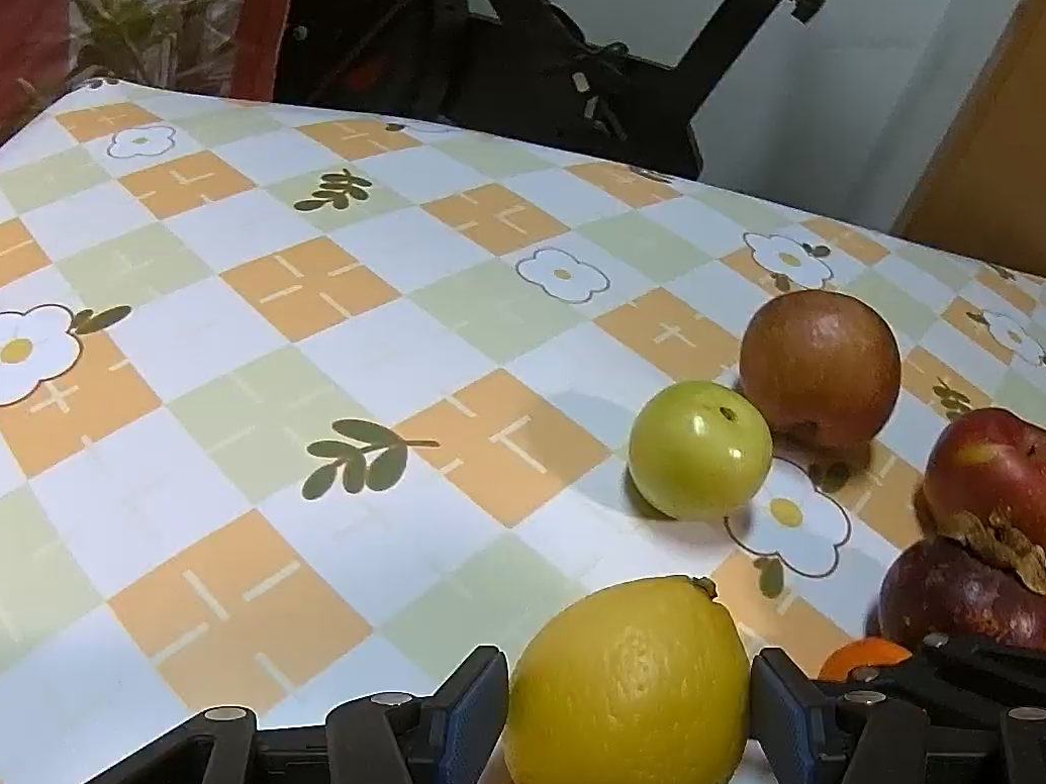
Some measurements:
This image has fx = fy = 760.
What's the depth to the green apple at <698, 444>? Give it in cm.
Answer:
22.8
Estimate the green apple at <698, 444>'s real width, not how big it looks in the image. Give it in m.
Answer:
0.045
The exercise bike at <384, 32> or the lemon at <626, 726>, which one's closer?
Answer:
lemon
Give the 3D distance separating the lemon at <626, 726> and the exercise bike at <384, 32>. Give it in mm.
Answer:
1100
